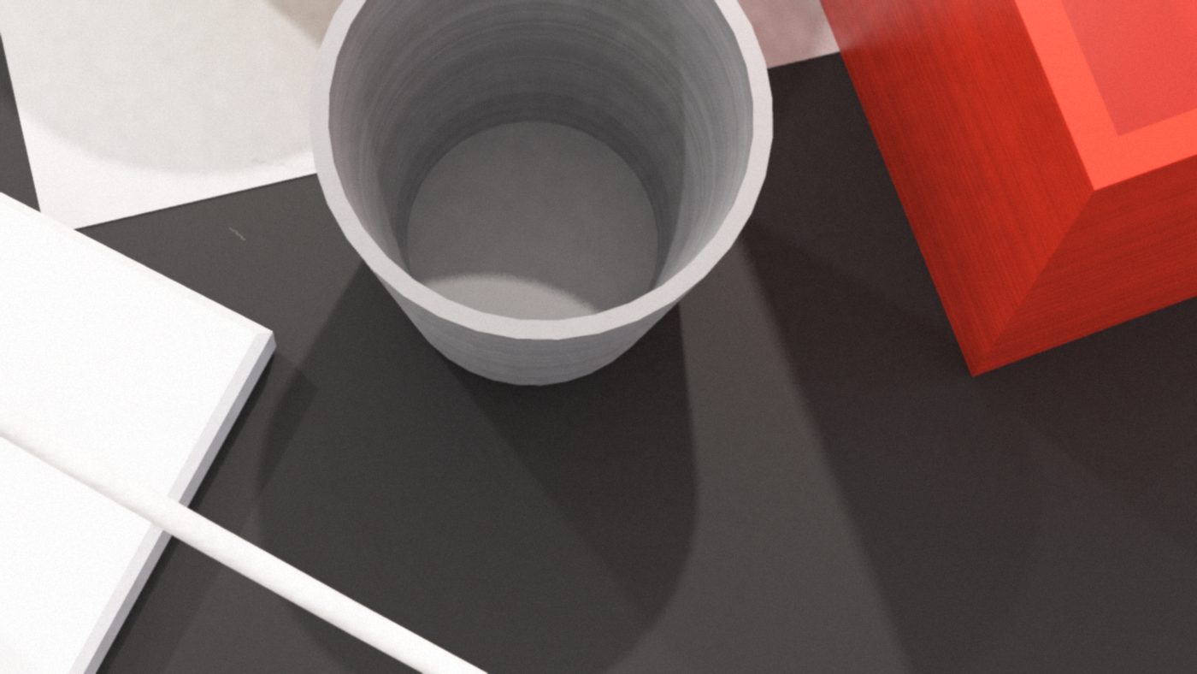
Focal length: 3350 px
the surface at (843,402) observed depth (inches): 23.4
the surface at (144,559) range from camera (inches): 22.4
line length the surface at (314,192) to the cup at pixel (539,165) (inches): 1.6
